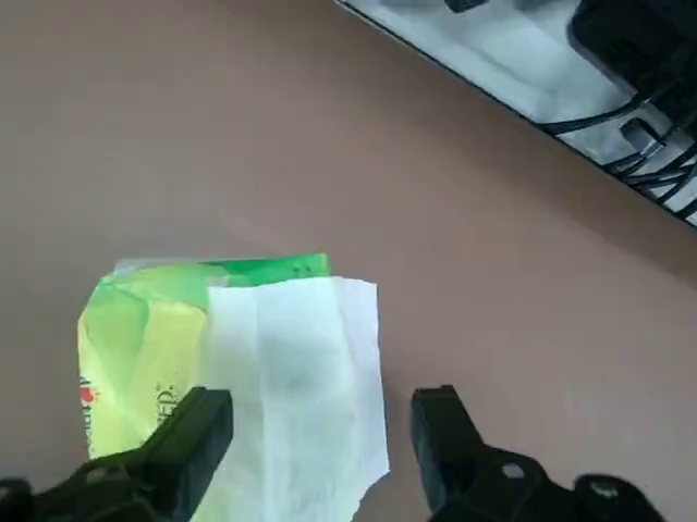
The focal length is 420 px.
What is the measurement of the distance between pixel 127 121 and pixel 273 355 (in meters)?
0.155

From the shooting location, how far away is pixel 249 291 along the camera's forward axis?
0.173 m

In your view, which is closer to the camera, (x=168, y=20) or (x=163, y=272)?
(x=163, y=272)

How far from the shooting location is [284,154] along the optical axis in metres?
0.243

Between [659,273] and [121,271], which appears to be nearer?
[121,271]

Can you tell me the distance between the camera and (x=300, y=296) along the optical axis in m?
0.182

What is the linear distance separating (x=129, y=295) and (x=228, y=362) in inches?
2.09

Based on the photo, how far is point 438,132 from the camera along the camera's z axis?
266 mm

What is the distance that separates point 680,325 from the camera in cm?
29.2

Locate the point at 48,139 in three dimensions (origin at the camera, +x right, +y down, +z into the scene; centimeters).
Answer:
(-15.8, -6.6, 21.8)

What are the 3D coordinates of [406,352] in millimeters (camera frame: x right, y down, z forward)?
(32, 52, 248)

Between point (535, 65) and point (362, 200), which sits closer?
point (362, 200)

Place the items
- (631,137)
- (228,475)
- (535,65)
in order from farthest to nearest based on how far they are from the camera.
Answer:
(535,65) > (631,137) > (228,475)

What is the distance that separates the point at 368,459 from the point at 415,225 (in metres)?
0.135

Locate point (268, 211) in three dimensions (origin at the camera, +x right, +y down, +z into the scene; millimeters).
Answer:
(-47, -31, 239)

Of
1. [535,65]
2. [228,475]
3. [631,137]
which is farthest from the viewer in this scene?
[535,65]

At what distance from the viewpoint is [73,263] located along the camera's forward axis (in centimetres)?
21.5

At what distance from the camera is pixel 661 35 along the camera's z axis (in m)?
0.265

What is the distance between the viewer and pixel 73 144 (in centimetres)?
22.0

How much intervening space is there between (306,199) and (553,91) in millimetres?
197

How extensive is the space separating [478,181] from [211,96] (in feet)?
0.553

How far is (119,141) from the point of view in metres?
0.225

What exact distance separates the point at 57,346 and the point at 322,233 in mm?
148
